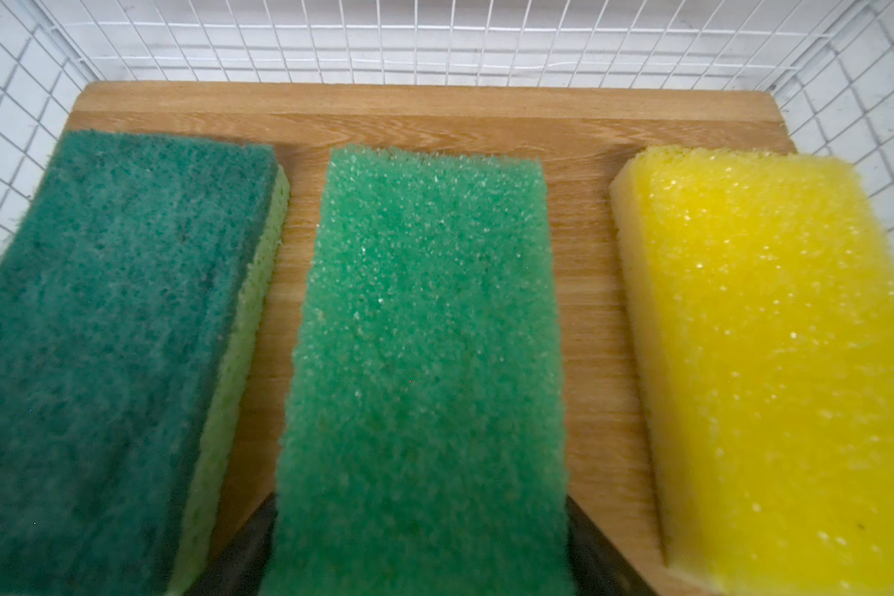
The bottom board @ 587,314, when compared with the yellow sponge @ 783,360 in the photo, sits on the left.
The yellow sponge @ 783,360, as compared with the light green sponge @ 425,325, is found further to the right in the image.
The gripper backs away from the dark green sponge @ 74,349 by moving to the right.
